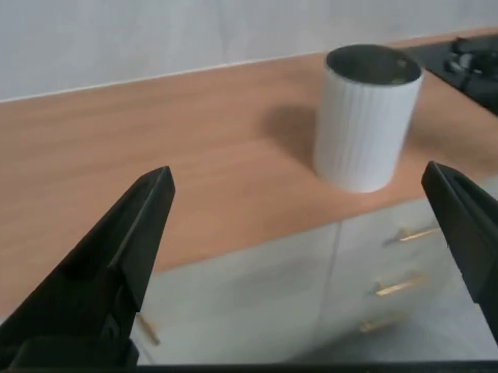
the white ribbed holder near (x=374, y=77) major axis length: 245 mm
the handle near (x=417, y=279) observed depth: 952 mm
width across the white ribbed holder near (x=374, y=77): 139 mm
